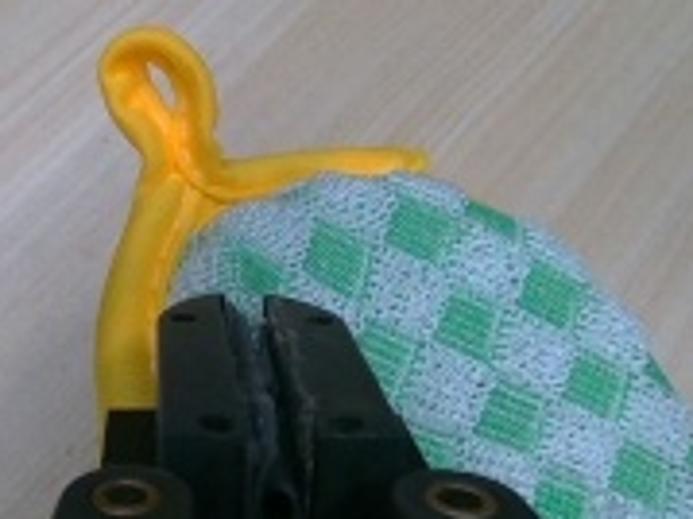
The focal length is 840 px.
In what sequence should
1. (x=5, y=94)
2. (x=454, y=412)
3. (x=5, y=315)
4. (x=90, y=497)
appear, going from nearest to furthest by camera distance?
(x=90, y=497) → (x=454, y=412) → (x=5, y=315) → (x=5, y=94)

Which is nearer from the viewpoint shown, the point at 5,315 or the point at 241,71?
the point at 5,315

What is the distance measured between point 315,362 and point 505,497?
27mm

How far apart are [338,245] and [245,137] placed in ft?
0.235

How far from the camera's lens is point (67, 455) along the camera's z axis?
16.6 centimetres

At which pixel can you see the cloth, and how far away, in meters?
(516, 385), 0.145 meters

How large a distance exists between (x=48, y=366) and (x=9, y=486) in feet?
0.089

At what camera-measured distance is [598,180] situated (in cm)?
22.1

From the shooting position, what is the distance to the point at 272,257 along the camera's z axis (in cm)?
14.1

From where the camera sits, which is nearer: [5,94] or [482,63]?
[5,94]

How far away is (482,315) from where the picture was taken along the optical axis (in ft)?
0.488

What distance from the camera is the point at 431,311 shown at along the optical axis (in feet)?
0.478

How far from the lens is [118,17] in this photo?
0.215 meters

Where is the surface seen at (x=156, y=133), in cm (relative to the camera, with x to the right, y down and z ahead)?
(-3.5, -2.3, 15.2)

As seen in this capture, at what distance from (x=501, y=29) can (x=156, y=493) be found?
0.192 meters

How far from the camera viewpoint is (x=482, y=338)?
0.481ft

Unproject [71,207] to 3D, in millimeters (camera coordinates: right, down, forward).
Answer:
(-64, -13, 190)

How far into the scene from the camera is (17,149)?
194 millimetres
